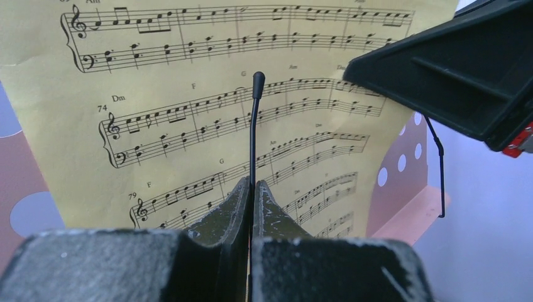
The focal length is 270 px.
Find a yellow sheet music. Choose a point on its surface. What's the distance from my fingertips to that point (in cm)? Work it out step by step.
Where the fingertips would meet: pixel (254, 184), depth ≈ 14.9 cm
Yellow sheet music: pixel (126, 72), depth ≈ 12.2 cm
Ahead = object depth - fingertip depth = 12.2 - 14.9 = -2.7 cm
Right of the fingertips ≈ -5.7 cm
Down from the fingertips ≈ -5.4 cm
Distance = sqrt(ahead^2 + right^2 + down^2) = sqrt((-2.7)^2 + (-5.7)^2 + (-5.4)^2) = 8.3 cm
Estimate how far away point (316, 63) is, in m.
0.167
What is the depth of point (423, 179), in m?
0.356
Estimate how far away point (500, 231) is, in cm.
56.5
